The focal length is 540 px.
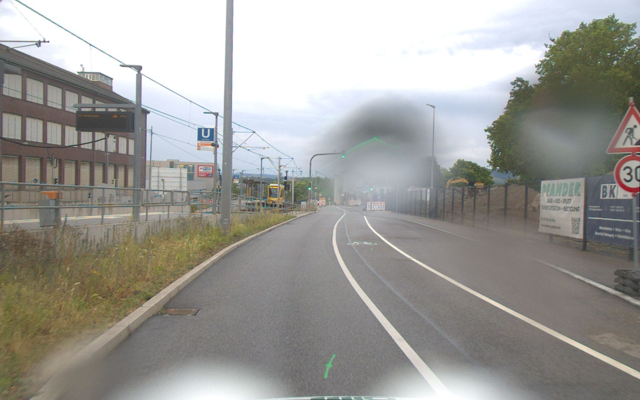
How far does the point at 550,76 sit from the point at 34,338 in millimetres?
67235

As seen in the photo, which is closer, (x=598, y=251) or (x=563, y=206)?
(x=598, y=251)

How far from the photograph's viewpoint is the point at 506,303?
7.77 meters

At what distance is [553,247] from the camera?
52.5 ft

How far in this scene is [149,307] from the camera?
23.0 feet

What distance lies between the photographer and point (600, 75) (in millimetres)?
57790

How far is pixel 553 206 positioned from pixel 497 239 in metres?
2.17

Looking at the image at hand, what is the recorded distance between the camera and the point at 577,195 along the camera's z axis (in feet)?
53.2

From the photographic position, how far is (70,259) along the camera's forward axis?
9561mm

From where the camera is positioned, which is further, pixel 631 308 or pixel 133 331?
pixel 631 308

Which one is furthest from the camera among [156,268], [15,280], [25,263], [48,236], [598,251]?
[598,251]

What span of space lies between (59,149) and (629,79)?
69.5 meters

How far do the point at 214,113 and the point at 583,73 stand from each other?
50079mm

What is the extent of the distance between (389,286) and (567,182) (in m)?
10.4

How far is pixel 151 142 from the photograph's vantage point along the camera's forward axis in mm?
57401

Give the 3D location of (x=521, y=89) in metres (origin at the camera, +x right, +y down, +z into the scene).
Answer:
(28.83, -14.93, 78.92)

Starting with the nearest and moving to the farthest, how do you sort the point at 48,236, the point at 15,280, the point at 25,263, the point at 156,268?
1. the point at 15,280
2. the point at 25,263
3. the point at 156,268
4. the point at 48,236

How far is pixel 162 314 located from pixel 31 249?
11.1 ft

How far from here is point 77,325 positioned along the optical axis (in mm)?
5984

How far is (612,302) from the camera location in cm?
830

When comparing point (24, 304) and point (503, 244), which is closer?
point (24, 304)

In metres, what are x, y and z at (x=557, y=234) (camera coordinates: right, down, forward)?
(7.72, 1.20, 17.90)

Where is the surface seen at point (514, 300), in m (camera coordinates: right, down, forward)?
(2.81, 1.47, 8.00)
